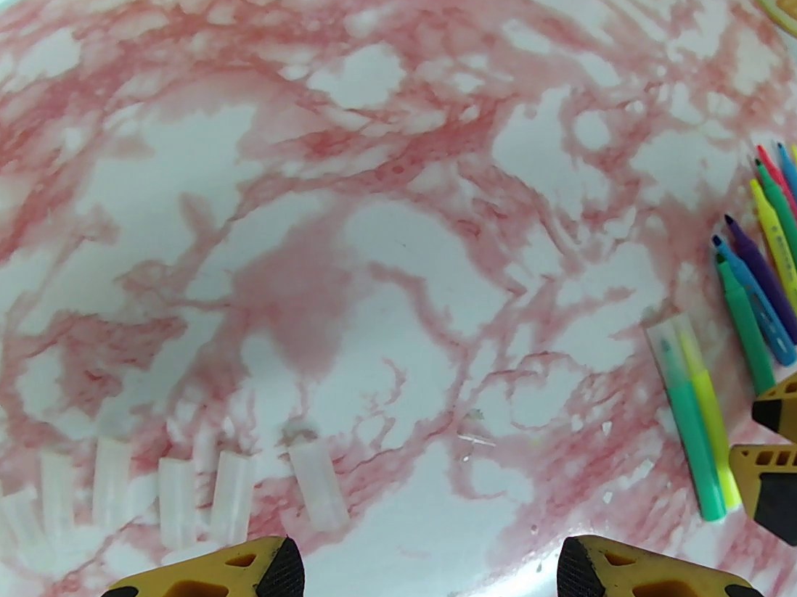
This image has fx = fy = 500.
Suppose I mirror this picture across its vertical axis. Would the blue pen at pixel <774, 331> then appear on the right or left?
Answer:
left
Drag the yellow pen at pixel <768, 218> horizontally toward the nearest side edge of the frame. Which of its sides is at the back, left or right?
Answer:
left
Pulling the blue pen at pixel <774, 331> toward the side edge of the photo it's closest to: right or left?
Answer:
right
